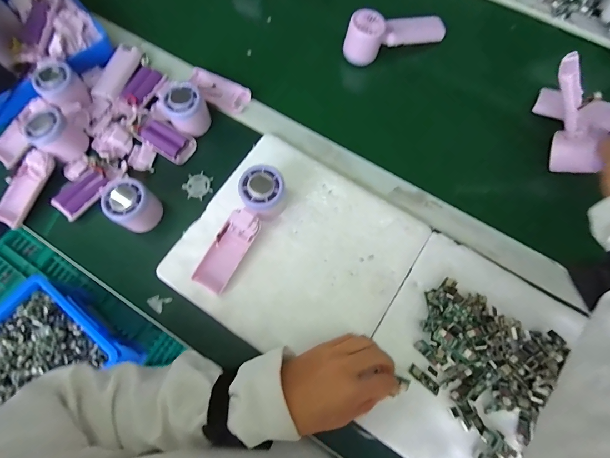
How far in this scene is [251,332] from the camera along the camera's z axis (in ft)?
1.28

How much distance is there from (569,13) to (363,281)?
1.882ft

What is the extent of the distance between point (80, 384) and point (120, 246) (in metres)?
0.18

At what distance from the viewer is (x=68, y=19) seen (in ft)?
1.62

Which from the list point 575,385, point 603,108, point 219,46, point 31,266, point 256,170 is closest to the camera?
point 575,385

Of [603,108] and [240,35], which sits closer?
[603,108]

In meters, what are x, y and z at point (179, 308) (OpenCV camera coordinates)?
(-0.160, 0.101, 0.414)

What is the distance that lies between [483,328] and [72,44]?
0.69 metres

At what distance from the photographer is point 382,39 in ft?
1.65

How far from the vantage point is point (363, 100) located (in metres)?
0.56

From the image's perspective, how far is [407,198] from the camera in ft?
1.49

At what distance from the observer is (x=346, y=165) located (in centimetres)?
46.2

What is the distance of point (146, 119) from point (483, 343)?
53.9cm

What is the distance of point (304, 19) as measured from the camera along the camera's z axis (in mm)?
608

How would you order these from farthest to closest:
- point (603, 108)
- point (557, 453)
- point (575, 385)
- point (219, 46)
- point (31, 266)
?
point (219, 46) > point (31, 266) > point (603, 108) > point (575, 385) > point (557, 453)

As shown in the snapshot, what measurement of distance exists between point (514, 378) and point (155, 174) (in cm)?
52.5

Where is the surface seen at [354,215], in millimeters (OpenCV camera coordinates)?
(65, -18, 432)

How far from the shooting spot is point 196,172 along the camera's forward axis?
1.537ft

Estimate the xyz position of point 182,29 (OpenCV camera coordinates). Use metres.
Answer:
(-0.280, -0.455, 0.745)

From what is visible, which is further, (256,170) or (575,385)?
(256,170)

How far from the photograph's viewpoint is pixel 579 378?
0.911ft

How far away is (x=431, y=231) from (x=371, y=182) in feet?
0.34

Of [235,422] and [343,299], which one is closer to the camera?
[235,422]
